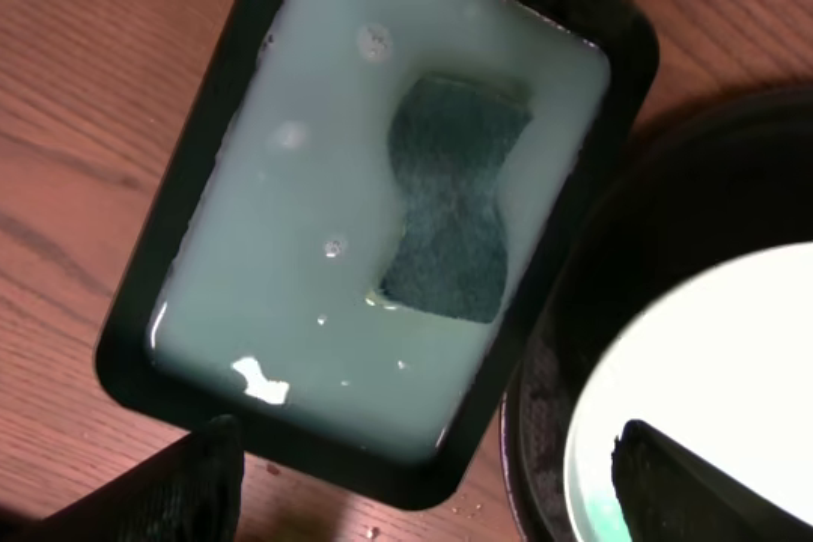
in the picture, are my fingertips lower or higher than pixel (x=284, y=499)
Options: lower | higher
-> higher
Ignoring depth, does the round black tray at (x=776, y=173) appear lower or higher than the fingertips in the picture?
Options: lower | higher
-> higher
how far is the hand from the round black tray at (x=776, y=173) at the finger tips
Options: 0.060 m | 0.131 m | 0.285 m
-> 0.285 m
